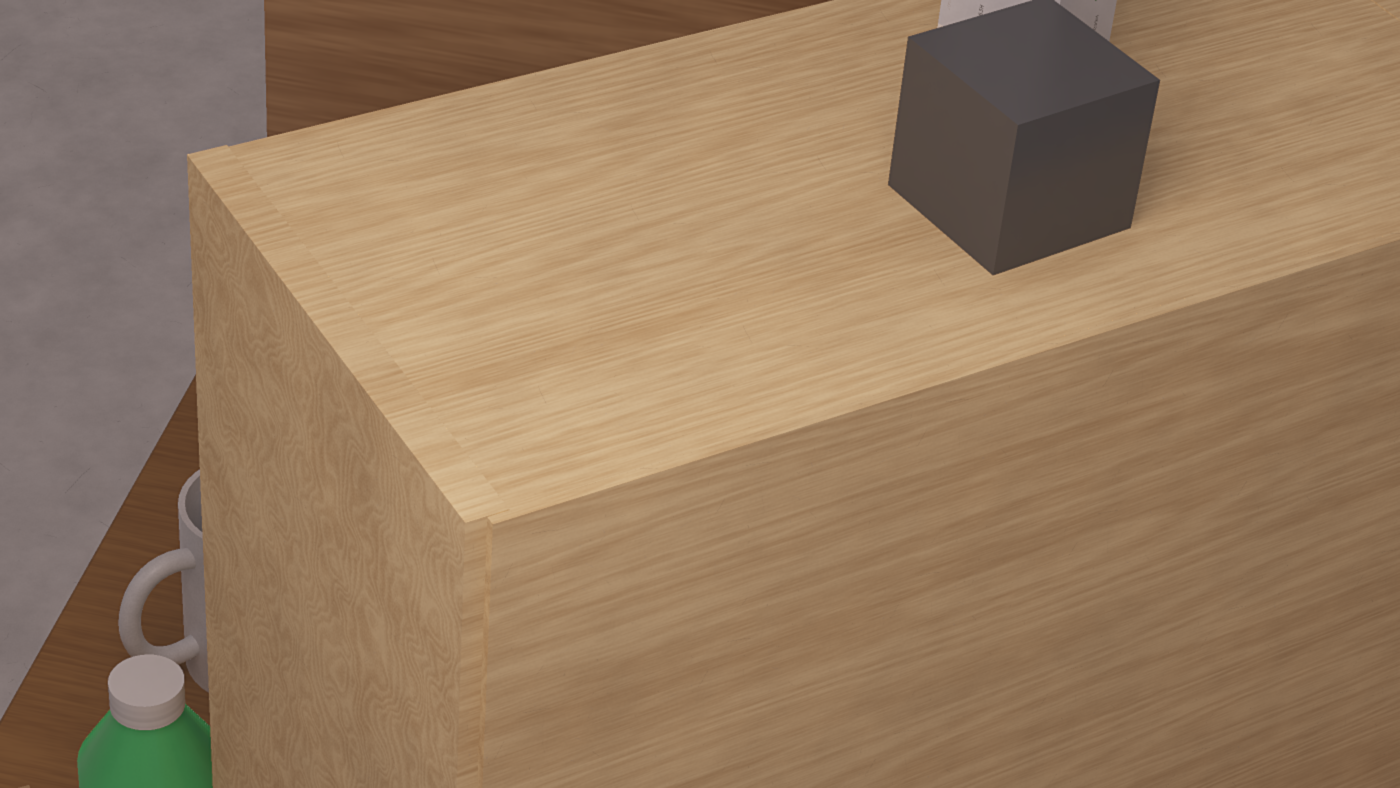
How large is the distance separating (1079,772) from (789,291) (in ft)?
0.825

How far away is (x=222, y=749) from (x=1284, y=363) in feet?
1.437

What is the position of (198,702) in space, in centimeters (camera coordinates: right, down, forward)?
(-23.3, 14.4, 138.0)

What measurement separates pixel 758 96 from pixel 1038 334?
0.159 metres

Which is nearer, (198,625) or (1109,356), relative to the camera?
(1109,356)

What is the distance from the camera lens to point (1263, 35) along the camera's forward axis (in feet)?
3.654

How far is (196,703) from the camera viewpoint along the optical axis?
138.0 cm

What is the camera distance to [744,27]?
3.579 feet

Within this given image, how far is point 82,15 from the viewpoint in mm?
3122

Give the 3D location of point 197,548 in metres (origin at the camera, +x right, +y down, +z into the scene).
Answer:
(-0.226, 0.069, 1.333)

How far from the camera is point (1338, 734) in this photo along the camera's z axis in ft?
3.901

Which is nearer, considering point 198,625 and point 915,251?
point 915,251

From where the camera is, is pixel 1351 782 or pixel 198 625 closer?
pixel 1351 782

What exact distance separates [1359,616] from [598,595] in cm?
37.3

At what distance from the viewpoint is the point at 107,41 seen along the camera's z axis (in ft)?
10.123

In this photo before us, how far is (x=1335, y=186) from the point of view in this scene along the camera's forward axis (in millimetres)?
1036

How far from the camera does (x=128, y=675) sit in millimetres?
1188

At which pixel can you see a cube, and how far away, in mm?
(1021, 133), 946 mm
